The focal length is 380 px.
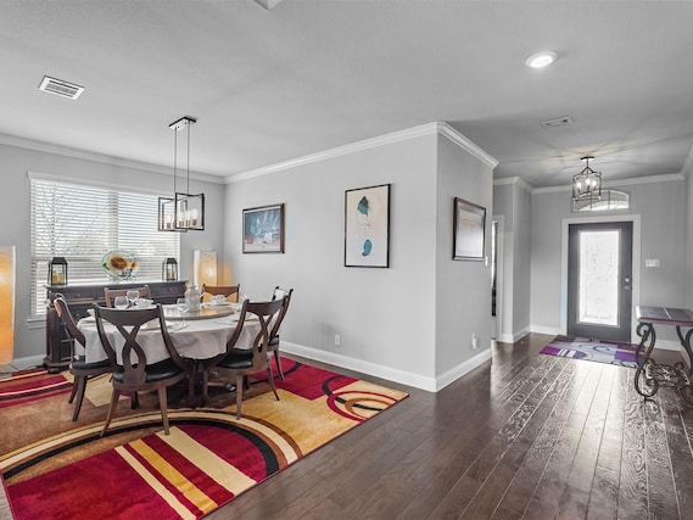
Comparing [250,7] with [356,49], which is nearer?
[250,7]

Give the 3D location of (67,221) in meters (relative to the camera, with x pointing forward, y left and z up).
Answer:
(4.76, 3.54, 0.50)

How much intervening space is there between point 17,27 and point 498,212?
19.7ft

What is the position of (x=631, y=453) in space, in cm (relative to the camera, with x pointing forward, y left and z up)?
(257, -194, -132)

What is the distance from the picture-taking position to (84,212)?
4.90 meters

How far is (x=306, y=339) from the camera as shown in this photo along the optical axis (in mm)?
5017

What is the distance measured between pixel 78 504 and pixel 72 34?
267 centimetres

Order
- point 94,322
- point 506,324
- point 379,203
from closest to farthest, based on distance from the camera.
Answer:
1. point 94,322
2. point 379,203
3. point 506,324

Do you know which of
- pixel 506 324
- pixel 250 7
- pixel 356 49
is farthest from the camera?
pixel 506 324

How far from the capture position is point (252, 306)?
304cm

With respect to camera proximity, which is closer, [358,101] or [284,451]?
[284,451]

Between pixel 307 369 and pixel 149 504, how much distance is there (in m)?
2.47

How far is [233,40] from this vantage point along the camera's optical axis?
2293mm

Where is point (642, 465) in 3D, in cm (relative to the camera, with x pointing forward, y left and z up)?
(242, -190, -132)

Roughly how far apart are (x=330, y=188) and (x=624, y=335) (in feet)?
17.4

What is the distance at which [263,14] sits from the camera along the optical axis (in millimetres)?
2043

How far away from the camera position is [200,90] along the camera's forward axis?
9.87 feet

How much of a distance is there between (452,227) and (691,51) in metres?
2.19

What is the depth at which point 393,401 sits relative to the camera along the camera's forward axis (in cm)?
347

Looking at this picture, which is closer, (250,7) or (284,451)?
(250,7)

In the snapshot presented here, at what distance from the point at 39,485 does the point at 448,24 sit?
137 inches

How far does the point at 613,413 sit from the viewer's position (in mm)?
3254

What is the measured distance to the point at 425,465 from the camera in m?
2.41
